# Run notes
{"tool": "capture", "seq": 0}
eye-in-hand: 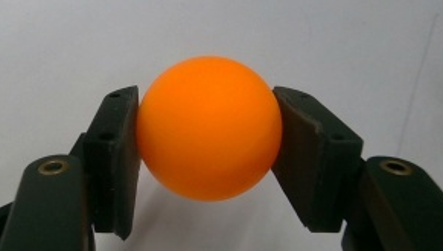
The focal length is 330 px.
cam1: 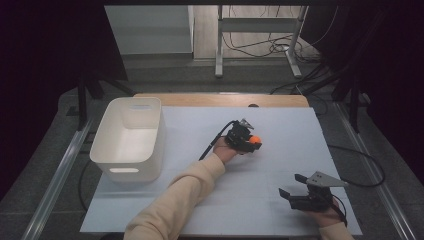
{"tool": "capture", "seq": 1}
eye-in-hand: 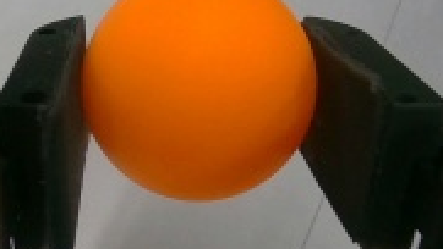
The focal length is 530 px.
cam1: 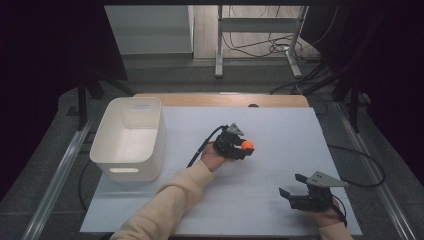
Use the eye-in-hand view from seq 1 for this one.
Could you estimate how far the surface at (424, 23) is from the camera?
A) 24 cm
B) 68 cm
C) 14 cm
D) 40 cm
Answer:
A
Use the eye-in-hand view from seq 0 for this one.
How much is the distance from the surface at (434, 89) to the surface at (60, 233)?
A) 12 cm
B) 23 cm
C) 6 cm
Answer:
B
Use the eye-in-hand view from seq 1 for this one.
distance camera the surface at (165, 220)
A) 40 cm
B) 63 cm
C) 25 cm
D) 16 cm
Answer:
D
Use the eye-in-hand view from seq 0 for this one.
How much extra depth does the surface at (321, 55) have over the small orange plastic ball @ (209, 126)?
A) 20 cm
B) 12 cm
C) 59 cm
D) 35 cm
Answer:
B
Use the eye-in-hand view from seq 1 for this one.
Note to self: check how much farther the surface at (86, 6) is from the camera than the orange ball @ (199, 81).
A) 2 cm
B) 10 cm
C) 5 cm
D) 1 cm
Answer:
B
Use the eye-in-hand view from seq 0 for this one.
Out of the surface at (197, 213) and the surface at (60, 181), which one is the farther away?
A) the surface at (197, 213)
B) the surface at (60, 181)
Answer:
A
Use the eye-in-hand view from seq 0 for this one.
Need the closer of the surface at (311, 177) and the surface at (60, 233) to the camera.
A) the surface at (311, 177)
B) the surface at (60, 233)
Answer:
B
